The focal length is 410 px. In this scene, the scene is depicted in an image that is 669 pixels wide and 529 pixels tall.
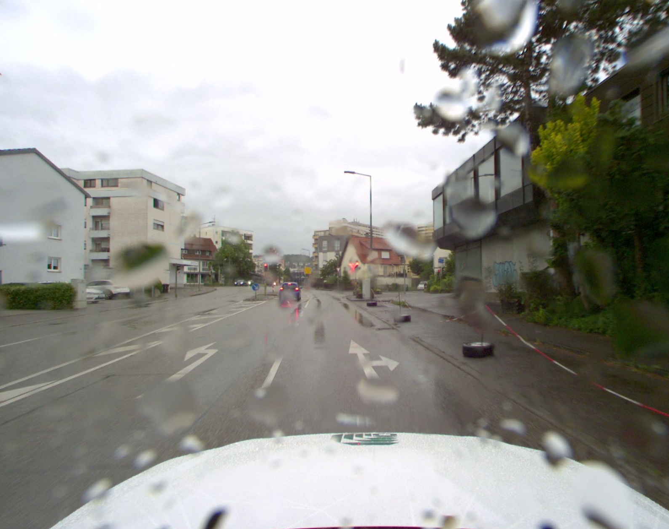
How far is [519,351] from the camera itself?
25.0 feet

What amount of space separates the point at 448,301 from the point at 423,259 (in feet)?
173

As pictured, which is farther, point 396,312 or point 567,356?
point 396,312

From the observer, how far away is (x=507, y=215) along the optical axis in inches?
665

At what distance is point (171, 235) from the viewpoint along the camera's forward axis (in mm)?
61910

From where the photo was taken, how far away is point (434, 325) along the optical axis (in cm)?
1277

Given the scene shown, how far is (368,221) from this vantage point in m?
30.2

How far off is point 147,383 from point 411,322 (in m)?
8.98

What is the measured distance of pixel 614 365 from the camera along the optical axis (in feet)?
20.4

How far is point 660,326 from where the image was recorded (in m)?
8.21

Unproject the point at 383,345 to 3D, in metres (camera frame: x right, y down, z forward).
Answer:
(1.14, 1.80, 9.11)

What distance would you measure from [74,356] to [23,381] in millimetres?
2319

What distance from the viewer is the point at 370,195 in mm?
30494

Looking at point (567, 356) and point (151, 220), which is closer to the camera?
point (567, 356)

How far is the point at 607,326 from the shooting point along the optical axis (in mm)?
9131

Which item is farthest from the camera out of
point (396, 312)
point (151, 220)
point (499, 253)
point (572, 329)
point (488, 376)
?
point (151, 220)

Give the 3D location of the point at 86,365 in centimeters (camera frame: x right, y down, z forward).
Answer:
(-452, 184, 775)

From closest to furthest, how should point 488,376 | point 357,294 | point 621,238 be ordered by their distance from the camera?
point 488,376, point 621,238, point 357,294

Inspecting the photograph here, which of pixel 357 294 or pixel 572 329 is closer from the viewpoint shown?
pixel 572 329

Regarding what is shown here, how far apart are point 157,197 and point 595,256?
54708mm

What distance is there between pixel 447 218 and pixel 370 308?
8.66m

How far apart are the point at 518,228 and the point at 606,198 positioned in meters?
11.3

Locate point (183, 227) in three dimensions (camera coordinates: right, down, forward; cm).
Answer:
(-2315, -556, 6543)
